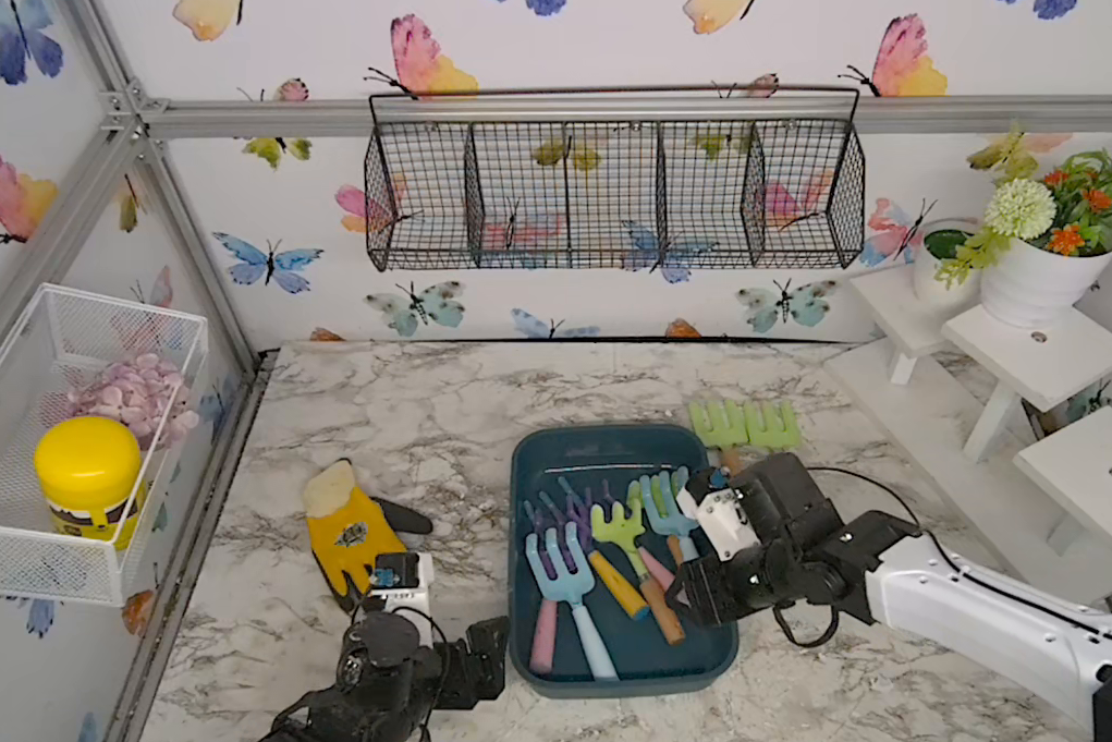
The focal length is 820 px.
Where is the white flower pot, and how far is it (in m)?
(1035, 284), 0.894 m
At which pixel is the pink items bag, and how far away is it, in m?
(148, 394), 0.705 m
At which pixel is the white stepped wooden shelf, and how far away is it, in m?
(1068, 500), 0.882 m
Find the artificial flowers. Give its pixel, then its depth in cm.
(1077, 208), 84.3 cm
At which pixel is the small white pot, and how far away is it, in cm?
(956, 293), 102.4 cm
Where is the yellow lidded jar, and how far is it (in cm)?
(88, 464), 64.5 cm
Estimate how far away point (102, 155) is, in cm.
89.4
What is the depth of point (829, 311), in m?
1.238
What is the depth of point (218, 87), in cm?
94.2
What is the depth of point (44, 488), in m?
0.647
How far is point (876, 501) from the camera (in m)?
1.080
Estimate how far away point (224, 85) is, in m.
0.946
